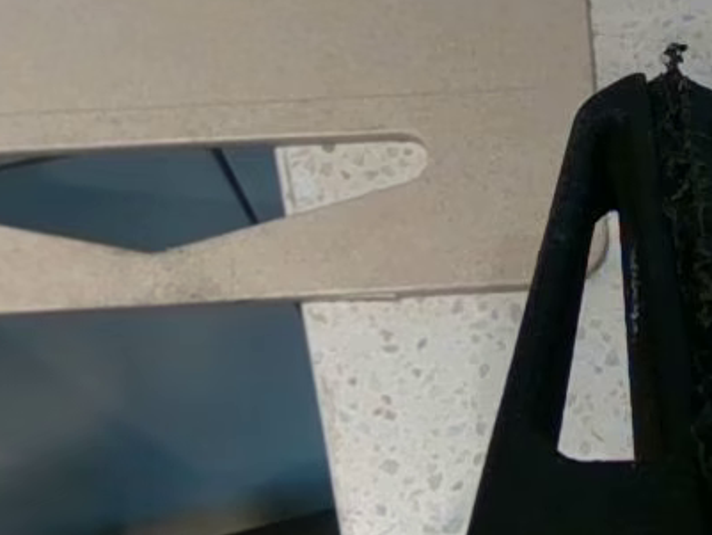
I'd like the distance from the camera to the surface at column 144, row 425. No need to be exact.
That's 72 cm.
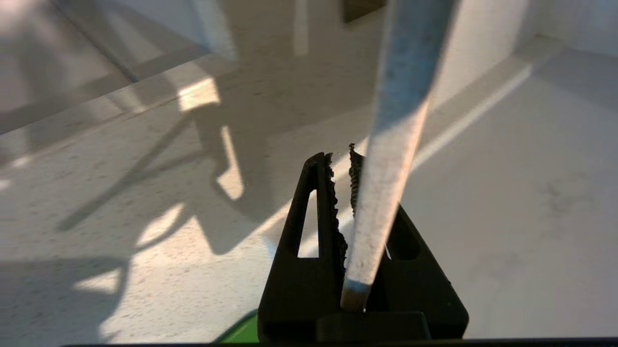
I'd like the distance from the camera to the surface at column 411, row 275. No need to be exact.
That's 8 cm.
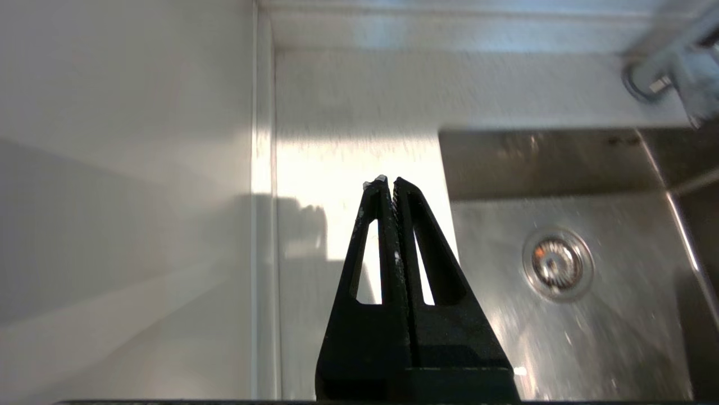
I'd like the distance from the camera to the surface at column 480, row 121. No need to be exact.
That's 38 cm.
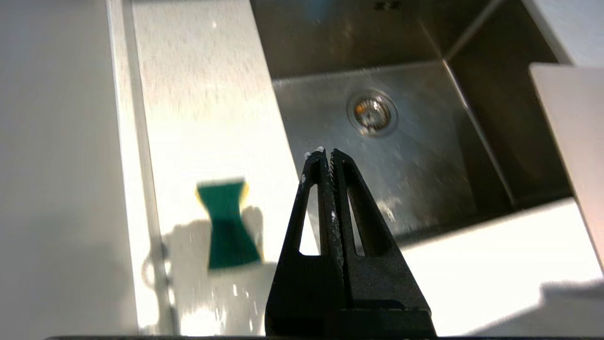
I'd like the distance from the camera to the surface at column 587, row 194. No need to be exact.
That's 41 cm.
